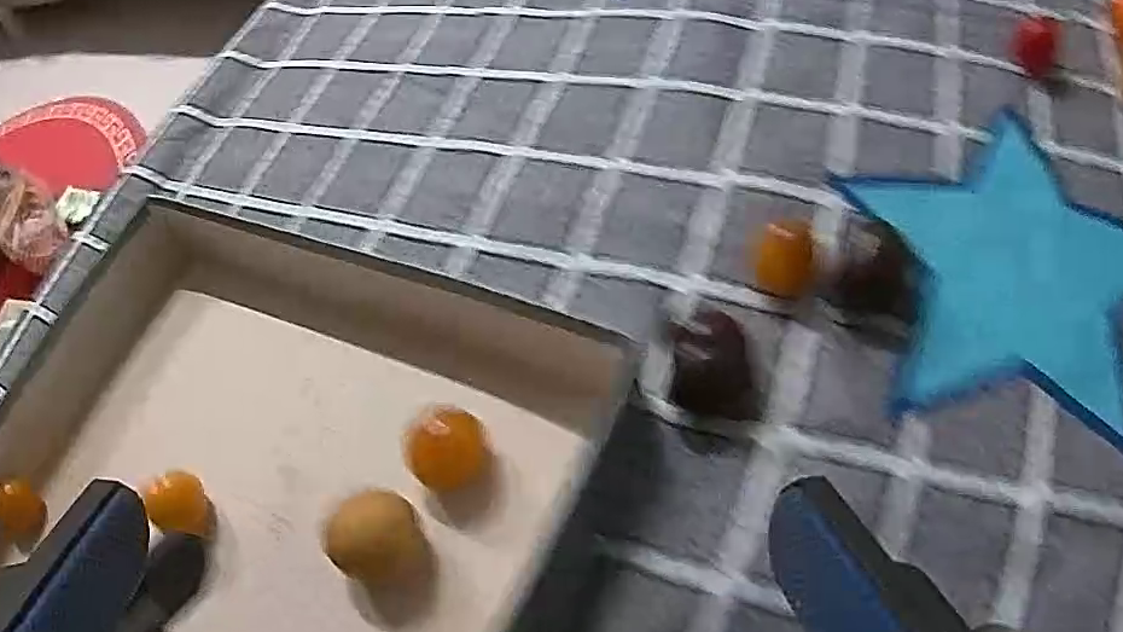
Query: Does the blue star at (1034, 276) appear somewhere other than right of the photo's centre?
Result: no
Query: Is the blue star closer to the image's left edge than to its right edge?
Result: no
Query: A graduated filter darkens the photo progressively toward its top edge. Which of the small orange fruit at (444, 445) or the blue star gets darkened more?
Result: the blue star
